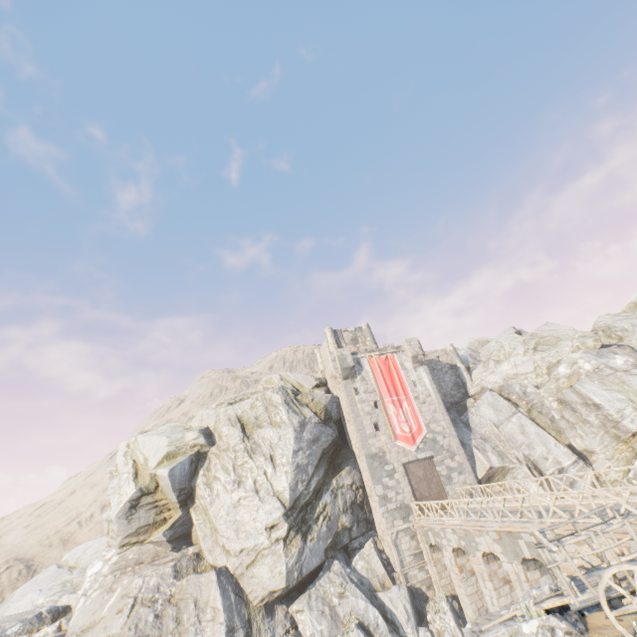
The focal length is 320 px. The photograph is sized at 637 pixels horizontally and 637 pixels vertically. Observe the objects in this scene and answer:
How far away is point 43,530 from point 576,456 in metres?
63.4

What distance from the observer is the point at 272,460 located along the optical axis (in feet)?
80.3

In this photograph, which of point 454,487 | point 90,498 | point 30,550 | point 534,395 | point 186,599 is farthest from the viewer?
point 90,498

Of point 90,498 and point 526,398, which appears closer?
point 526,398

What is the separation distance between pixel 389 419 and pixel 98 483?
56.6 m

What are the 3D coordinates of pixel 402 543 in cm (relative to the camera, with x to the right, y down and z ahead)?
(616, 1650, 2331)

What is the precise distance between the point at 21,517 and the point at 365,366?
6335 cm

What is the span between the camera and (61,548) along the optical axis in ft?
125

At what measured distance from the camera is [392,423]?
27.8 metres

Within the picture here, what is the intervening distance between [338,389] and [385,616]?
15827 millimetres

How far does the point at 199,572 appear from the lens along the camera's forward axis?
2095 cm

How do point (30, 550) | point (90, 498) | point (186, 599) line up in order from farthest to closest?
point (90, 498)
point (30, 550)
point (186, 599)

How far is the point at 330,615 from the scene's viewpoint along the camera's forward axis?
1952 cm

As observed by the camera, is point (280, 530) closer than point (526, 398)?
Yes

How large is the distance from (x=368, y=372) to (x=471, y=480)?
39.8ft

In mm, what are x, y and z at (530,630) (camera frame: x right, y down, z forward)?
(4057, 5985, 6109)

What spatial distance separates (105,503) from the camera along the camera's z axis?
47.7 m

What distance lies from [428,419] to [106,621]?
26.0m

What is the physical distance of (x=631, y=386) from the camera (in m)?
25.5

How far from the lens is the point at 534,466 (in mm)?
26797

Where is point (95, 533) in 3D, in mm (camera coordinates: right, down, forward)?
(-28435, 27422, 40531)

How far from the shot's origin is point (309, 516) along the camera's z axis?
2320 cm
